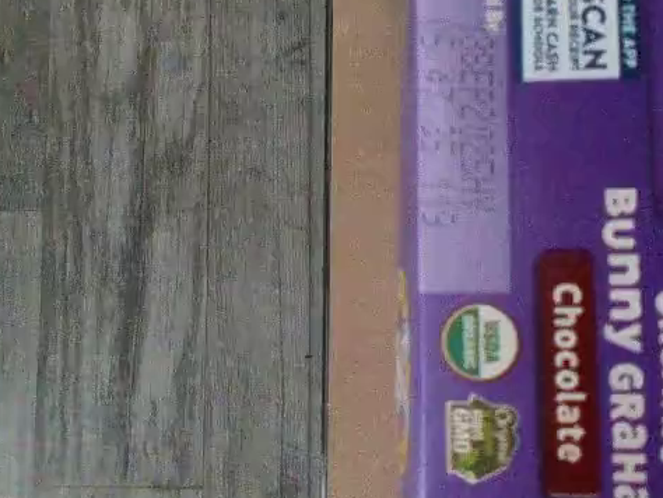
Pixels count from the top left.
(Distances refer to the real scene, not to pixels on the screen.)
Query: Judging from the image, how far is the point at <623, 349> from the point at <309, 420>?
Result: 0.285 metres
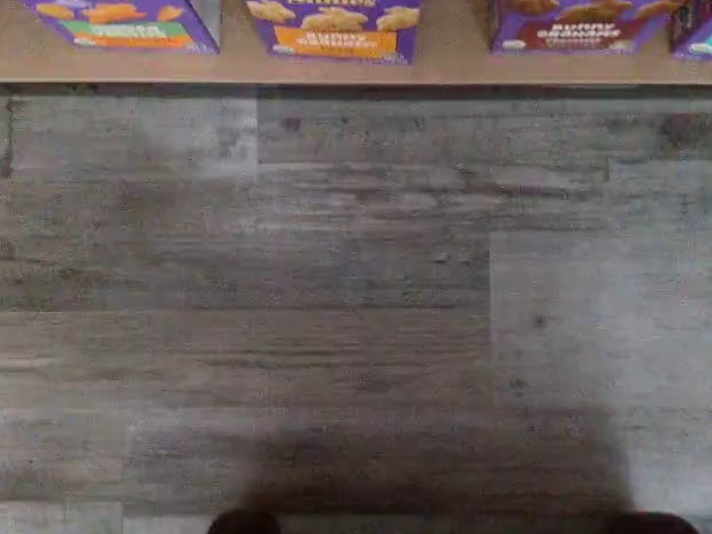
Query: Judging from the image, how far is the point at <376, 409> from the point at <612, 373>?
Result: 0.249 metres
